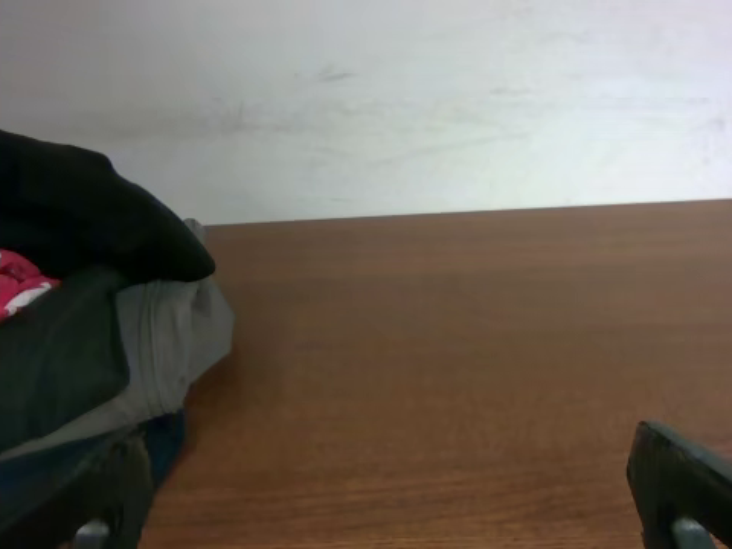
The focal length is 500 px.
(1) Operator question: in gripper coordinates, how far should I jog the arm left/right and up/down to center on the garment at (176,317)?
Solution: Left: 5.5 inches / down: 3.7 inches
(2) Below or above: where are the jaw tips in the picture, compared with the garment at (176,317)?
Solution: Below
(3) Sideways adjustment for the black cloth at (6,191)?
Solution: Left: 8.2 inches
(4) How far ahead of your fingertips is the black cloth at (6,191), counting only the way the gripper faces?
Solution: About 7.4 inches
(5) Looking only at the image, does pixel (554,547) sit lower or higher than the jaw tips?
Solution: Lower
